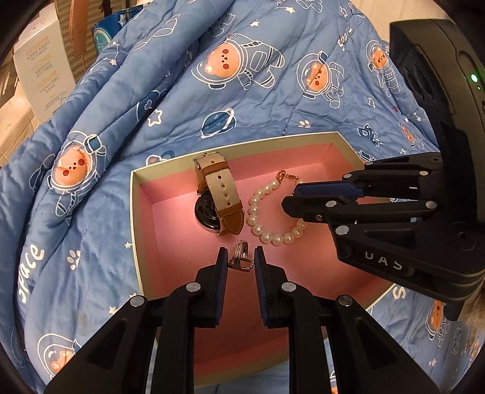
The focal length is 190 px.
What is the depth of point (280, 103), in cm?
22.8
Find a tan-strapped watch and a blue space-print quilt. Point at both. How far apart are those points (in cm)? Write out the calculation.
Tan-strapped watch: at (214, 177), depth ≈ 11.3 cm
Blue space-print quilt: at (192, 75), depth ≈ 16.9 cm
Offset across the image ≈ 13.5 cm
Depth offset = 16.9 - 11.3 = 5.6 cm
Straight-line distance = √(offset across the image² + depth offset²) = √(13.5² + 5.6²) = 14.6 cm
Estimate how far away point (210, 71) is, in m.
0.17
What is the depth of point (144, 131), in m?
0.18
